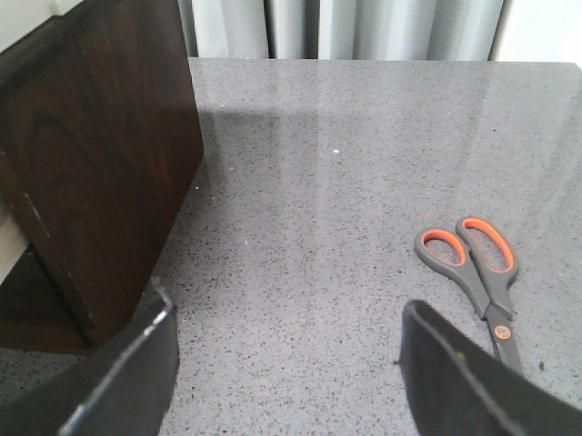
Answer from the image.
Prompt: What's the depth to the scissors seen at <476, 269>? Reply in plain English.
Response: The depth is 36.4 centimeters.

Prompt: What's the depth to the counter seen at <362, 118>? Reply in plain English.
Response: The depth is 55.3 centimeters.

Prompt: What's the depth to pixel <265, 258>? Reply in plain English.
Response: The depth is 38.3 centimeters.

